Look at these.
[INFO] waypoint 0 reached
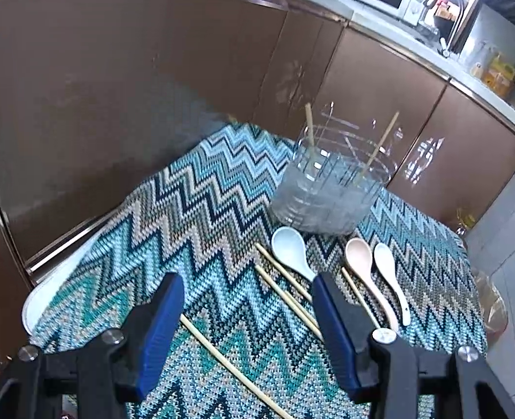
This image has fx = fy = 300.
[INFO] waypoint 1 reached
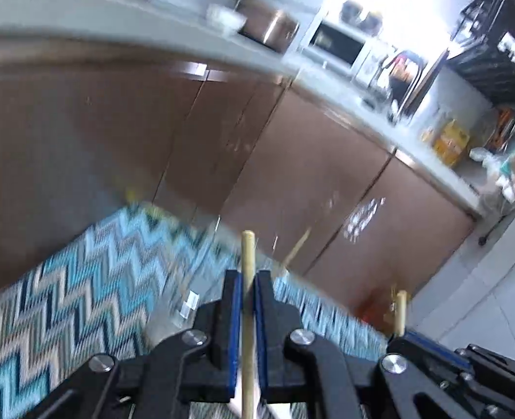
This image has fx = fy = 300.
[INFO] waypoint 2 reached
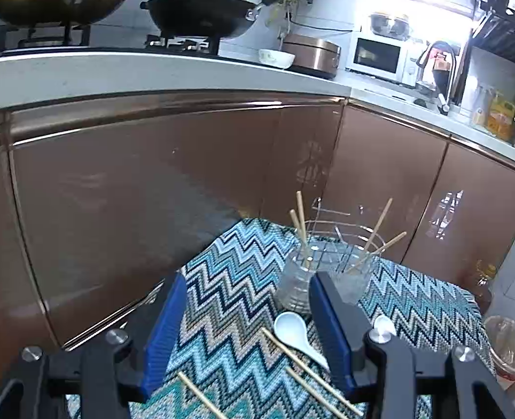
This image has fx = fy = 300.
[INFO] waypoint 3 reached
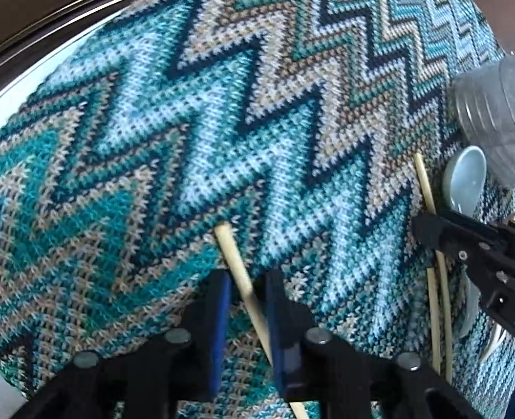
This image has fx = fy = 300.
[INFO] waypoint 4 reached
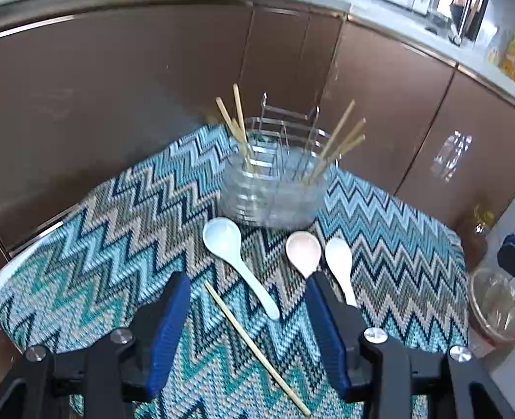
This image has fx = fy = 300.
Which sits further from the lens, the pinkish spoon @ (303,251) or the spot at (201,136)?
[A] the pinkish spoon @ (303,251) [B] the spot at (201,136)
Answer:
[B]
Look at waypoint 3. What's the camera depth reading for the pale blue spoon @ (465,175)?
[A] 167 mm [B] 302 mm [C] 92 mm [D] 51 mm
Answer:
[A]
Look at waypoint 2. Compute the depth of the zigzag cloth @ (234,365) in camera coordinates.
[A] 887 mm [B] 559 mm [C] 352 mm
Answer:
[C]
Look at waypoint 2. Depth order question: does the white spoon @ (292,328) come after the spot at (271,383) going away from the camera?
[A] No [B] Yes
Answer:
[B]
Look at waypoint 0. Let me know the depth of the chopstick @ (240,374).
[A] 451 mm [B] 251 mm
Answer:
[B]
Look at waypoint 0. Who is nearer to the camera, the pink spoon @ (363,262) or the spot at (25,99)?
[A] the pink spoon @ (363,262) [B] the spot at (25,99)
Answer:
[B]
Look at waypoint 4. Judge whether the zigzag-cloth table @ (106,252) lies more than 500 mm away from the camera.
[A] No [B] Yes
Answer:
[A]
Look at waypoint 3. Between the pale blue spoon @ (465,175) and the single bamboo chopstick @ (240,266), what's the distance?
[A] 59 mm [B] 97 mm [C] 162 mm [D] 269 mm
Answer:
[C]
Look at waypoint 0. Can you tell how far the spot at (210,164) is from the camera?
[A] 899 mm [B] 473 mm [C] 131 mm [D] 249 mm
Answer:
[B]
